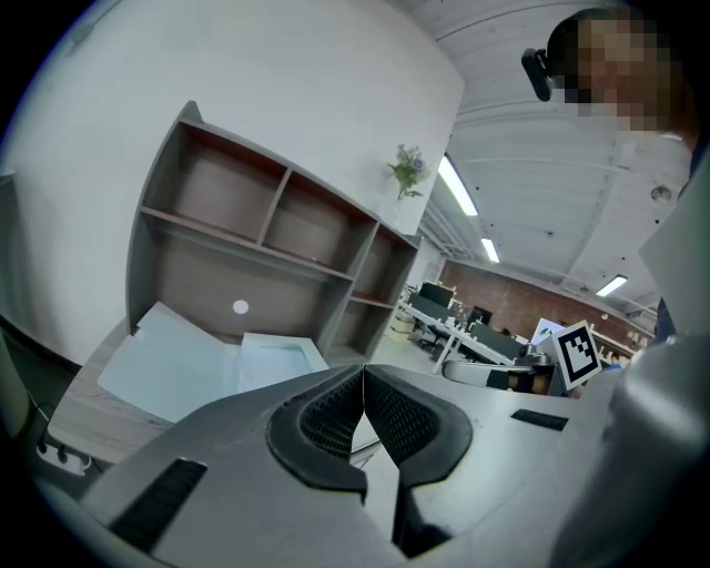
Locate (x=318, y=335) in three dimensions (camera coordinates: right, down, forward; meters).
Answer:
(-0.154, 0.205, 0.640)

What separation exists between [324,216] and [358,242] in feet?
0.497

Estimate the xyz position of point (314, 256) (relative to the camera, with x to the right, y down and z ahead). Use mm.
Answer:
(-155, -98, 587)

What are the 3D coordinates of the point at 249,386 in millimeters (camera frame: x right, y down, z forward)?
(-281, 266, 351)

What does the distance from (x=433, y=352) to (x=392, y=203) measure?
3124 mm

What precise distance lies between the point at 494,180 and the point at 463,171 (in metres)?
0.434

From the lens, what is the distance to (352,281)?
55.4 cm

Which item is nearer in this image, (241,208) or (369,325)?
(241,208)

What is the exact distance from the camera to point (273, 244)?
0.495 m

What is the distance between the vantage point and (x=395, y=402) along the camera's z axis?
0.077 metres

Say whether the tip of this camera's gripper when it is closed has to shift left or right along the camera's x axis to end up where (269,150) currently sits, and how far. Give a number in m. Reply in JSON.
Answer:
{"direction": "left", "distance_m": 0.221}

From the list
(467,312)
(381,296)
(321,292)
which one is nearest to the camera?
(321,292)

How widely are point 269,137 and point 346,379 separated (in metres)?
0.631

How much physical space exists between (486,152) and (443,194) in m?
1.154

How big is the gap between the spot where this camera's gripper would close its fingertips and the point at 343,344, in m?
0.735

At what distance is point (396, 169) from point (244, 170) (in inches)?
19.93

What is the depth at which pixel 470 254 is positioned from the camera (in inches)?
143.61

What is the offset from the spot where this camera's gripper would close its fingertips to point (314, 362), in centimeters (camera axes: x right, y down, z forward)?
(-14.4, 19.3, 38.3)

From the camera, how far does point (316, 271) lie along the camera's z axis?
0.593 m

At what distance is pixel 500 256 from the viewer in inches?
131.77

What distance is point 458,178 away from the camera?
1520mm

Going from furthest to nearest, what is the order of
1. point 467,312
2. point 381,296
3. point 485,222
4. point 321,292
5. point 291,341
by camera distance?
point 485,222 > point 467,312 > point 381,296 > point 321,292 > point 291,341

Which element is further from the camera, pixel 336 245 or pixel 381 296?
pixel 381 296

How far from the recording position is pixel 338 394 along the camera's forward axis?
0.081 metres

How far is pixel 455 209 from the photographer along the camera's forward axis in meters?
2.718

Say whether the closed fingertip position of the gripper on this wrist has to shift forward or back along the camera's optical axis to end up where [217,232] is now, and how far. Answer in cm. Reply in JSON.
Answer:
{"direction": "forward", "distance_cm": 19.5}
